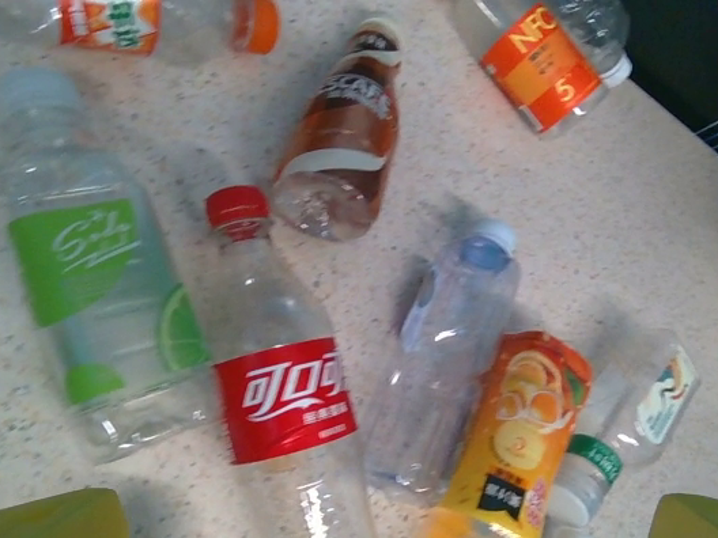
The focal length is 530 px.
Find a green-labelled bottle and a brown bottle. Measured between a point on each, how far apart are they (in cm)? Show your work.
Green-labelled bottle: pixel (101, 326), depth ≈ 19.5 cm
Brown bottle: pixel (346, 136), depth ≈ 26.6 cm
Offset across the image ≈ 12.9 cm
Depth offset = 26.6 - 19.5 = 7.1 cm
Distance = sqrt(offset across the image^2 + depth offset^2) = sqrt(12.9^2 + 7.1^2) = 14.7 cm
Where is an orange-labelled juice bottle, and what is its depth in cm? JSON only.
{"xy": [516, 435], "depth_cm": 29.4}
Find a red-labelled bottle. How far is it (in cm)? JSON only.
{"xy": [278, 408], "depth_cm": 22.2}
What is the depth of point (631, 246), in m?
0.484
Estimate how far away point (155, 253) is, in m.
0.212
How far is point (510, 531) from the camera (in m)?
0.268
